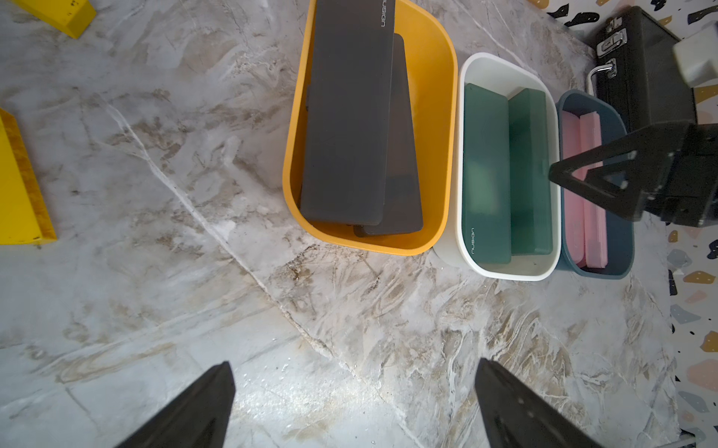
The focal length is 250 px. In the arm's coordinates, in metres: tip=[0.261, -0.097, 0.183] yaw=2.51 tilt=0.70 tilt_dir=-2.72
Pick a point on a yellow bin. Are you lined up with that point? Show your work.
Yellow bin: at (432, 67)
Where the gripper would land if lowered straight down: (290, 308)
Error right in the image: about 0.151 m
Error up in the image: about 0.256 m
Image right, in the arm's axes = (cos(yaw), sin(yaw)) = (cos(2.51), sin(2.51)) = (-0.807, 0.590)
Image up, in the arm's axes = (-sin(yaw), cos(yaw)) = (-0.590, -0.807)
Move = error right * image right + error up * image up = 0.151 * (-0.807, 0.590) + 0.256 * (-0.590, -0.807) = (-0.273, -0.118) m
Goal = tip + move = (0.261, -0.097) + (-0.273, -0.118) = (-0.012, -0.215) m
Length of the move = sqrt((-0.273)^2 + (-0.118)^2) = 0.297 m
Lined up (within 0.02 m)? 0.297 >= 0.02, so no
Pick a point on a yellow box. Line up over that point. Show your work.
Yellow box: at (68, 14)
Where the gripper would land if lowered straight down: (290, 308)
Error right in the image: about -0.179 m
Error up in the image: about 0.226 m
Image right, in the arm's axes = (cos(yaw), sin(yaw)) = (cos(2.51), sin(2.51)) = (-0.807, 0.590)
Image up, in the arm's axes = (-sin(yaw), cos(yaw)) = (-0.590, -0.807)
Move = error right * image right + error up * image up = -0.179 * (-0.807, 0.590) + 0.226 * (-0.590, -0.807) = (0.011, -0.288) m
Goal = tip + move = (0.261, -0.097) + (0.011, -0.288) = (0.272, -0.385) m
Length of the move = sqrt(0.011^2 + (-0.288)^2) = 0.288 m
Lined up before the move (within 0.02 m)? 0.288 >= 0.02, so no
